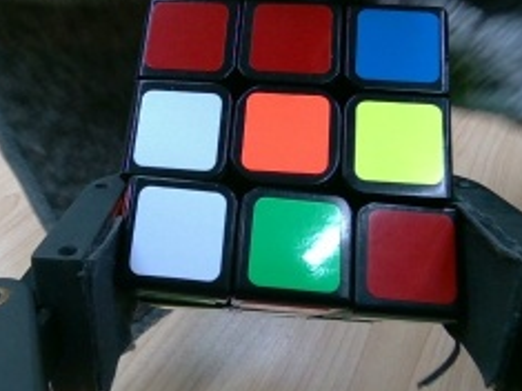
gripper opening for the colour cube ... 2.3 in.
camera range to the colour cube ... 3.5 in.
